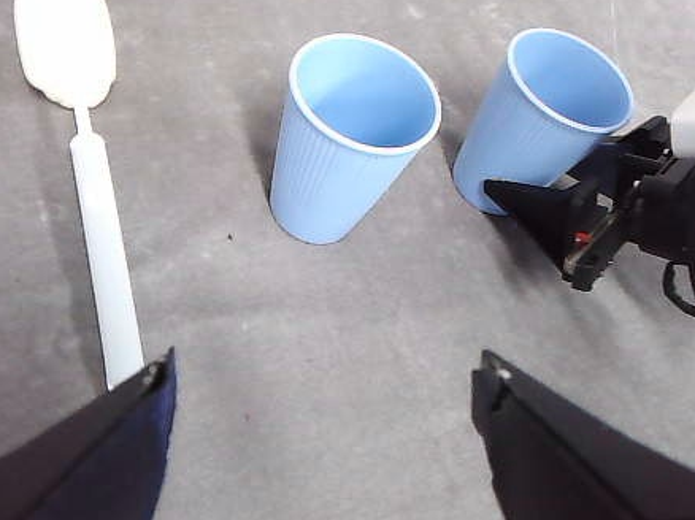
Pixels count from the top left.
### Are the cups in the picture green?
Blue

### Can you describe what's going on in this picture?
Two light blue cups stand on a grey surface, and a white utensil with a long handle lies to their left. A black gripper reaches in from the right beside one cup. Two dark fingers also show at the bottom corners of the view.

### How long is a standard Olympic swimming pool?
A standard Olympic swimming pool is 50 metres long.

### Forward gap along the gripper's pointing direction between gripper tips and the point at (100, 233)?
Roughly 25.6 cm.

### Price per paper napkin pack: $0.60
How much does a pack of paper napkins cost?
$0.60

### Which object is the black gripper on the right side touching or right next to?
The black gripper on the right is right up against one of the two cups.

